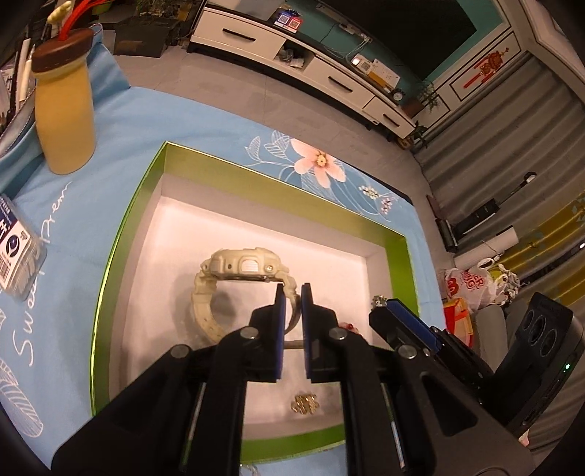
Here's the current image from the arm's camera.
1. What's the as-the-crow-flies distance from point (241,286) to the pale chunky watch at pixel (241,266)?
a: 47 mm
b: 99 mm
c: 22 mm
b
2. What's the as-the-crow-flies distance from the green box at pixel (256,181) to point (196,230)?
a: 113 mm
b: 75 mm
b
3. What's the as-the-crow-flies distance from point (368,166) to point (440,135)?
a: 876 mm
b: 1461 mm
b
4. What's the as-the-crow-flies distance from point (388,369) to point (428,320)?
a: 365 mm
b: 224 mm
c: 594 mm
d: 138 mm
a
